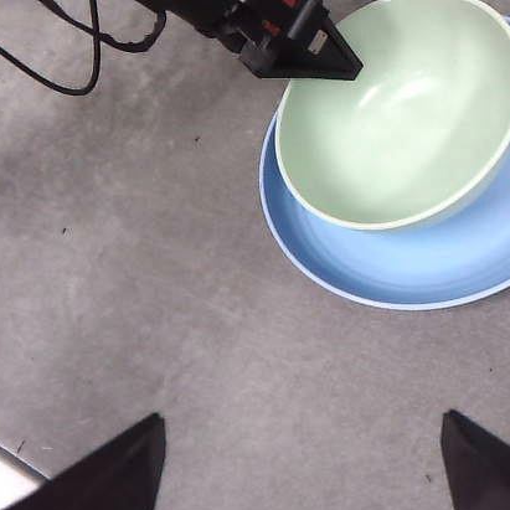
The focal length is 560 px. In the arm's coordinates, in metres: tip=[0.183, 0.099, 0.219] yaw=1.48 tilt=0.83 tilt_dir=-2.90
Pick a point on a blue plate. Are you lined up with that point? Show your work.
Blue plate: pixel (456, 261)
Going straight down, the gripper lands at: (425, 492)
Offset right in the picture ≈ 0.029 m
Offset up in the picture ≈ 0.127 m
Picture right, in the arm's axes = (cos(yaw), sin(yaw)) = (cos(1.48), sin(1.48)) = (0.091, 0.996)
Picture up, in the arm's axes = (-sin(yaw), cos(yaw)) = (-0.996, 0.091)
Move = offset right · picture right + offset up · picture up = 0.029 · (0.091, 0.996) + 0.127 · (-0.996, 0.091) = (-0.124, 0.040) m
New position = tip + move = (0.183, 0.099) + (-0.124, 0.040) = (0.059, 0.139) m
Length of the move = √((-0.124)² + 0.040²) = 0.130 m
Lined up (within 0.02 m)? 0.130 ≥ 0.02, so no
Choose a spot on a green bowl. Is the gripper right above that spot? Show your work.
Green bowl: pixel (392, 148)
Going straight down, the gripper lands at: (425, 492)
Offset right in the picture ≈ -0.002 m
Offset up in the picture ≈ 0.205 m
Picture right, in the arm's axes = (cos(yaw), sin(yaw)) = (cos(1.48), sin(1.48)) = (0.091, 0.996)
Picture up, in the arm's axes = (-sin(yaw), cos(yaw)) = (-0.996, 0.091)
Move = offset right · picture right + offset up · picture up = -0.002 · (0.091, 0.996) + 0.205 · (-0.996, 0.091) = (-0.204, 0.017) m
New position = tip + move = (0.183, 0.099) + (-0.204, 0.017) = (-0.021, 0.116) m
Length of the move = √((-0.204)² + 0.017²) = 0.205 m
Lined up (within 0.02 m)? 0.205 ≥ 0.02, so no
